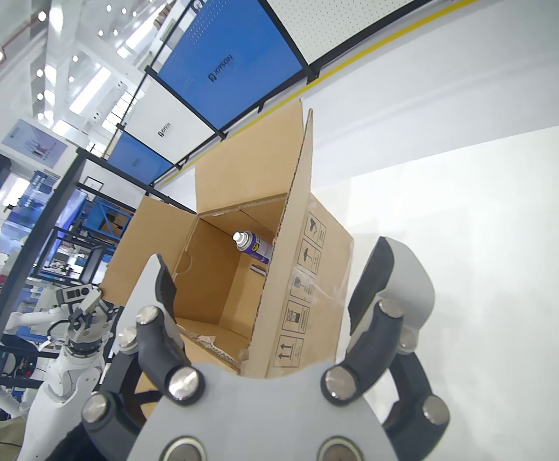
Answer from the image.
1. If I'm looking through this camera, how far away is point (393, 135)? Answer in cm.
About 117.4 centimetres
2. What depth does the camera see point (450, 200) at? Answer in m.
About 0.294 metres
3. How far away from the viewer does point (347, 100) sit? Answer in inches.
About 61.0 inches
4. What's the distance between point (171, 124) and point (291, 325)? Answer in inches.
About 127.6 inches
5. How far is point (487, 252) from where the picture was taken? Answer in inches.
About 9.7 inches
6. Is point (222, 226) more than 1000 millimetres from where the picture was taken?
No
